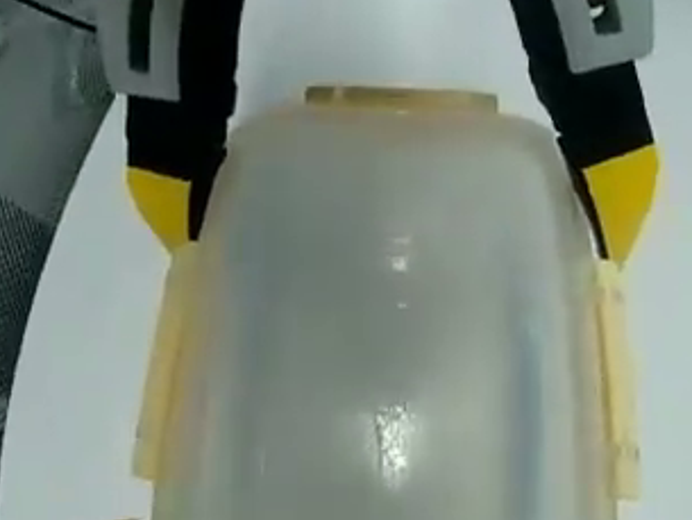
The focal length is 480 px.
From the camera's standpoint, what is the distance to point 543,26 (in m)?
0.082

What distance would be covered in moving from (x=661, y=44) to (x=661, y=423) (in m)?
0.292

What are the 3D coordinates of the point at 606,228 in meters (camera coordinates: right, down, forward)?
(0.064, -0.009, 0.106)

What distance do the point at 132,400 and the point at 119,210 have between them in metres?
0.100

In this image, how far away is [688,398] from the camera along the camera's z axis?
16.3 cm

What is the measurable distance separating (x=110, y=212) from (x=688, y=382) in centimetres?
28.9

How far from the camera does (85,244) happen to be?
0.715 feet

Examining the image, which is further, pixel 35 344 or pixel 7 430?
pixel 35 344

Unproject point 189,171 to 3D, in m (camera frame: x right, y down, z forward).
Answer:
(-0.041, -0.024, 0.120)

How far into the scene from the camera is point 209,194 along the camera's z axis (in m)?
0.132

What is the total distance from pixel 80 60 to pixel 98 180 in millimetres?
133

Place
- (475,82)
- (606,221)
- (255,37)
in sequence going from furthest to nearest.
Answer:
(255,37) > (475,82) > (606,221)

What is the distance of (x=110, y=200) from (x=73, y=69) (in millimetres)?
144

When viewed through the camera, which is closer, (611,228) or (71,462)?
(611,228)

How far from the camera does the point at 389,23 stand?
290mm

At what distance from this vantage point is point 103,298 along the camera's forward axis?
7.96 inches

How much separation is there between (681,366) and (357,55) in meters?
0.244

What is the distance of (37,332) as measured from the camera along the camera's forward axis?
0.196 meters

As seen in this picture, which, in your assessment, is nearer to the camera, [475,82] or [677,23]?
[475,82]

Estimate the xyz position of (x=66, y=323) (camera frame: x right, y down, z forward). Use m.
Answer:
(-0.132, 0.027, 0.197)

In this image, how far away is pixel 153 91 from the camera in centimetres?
10.5

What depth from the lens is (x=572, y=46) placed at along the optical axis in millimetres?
80

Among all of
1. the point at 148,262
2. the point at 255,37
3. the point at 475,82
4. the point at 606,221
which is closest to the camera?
the point at 606,221
